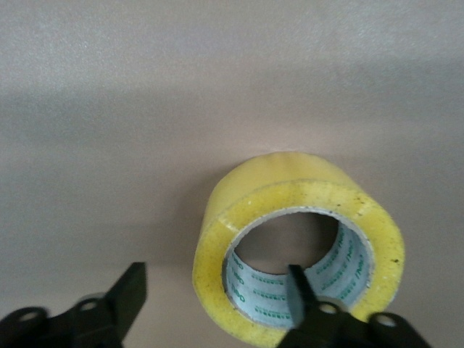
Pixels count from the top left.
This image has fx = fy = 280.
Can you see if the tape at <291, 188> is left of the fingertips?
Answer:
no
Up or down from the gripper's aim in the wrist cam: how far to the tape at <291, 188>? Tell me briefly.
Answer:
About 6.0 centimetres up.
